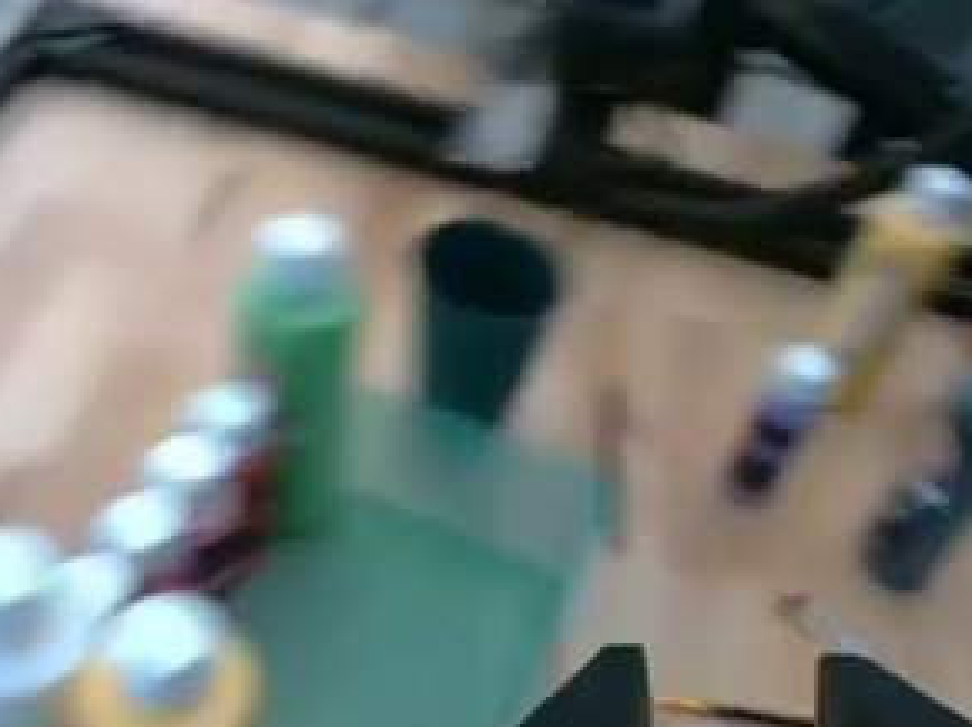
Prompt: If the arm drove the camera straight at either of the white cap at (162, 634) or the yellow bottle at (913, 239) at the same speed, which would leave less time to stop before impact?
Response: The white cap

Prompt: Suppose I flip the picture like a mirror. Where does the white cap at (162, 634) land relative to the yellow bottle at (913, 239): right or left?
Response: Right

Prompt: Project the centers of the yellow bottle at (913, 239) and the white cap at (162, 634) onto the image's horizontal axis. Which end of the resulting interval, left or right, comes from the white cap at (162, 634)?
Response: Left

